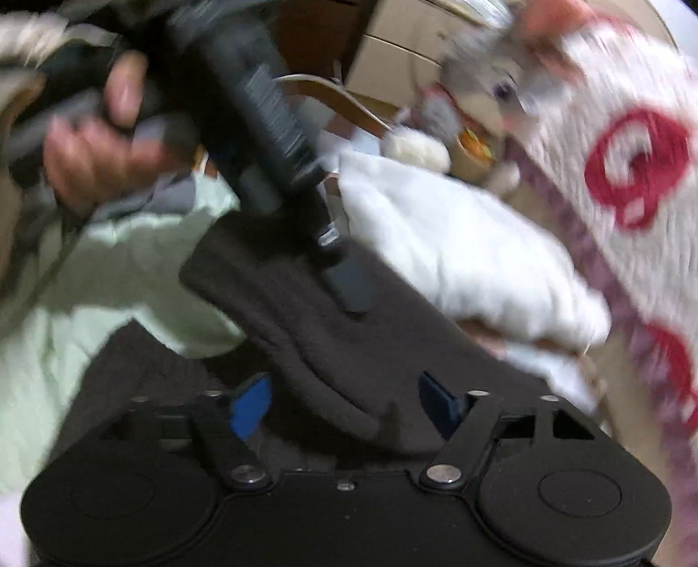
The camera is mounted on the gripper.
distant one of the spot at 174,327, the spot at 559,373:
The spot at 559,373
further back: the spot at 547,280 or the spot at 567,123:
The spot at 567,123
measured depth of the spot at 511,349:
38.9 cm
the spot at 140,317 camera depth:
22.3 cm
range the spot at 140,317 to the spot at 547,280:
43.2 cm
measured depth of the spot at 586,382:
40.0 cm
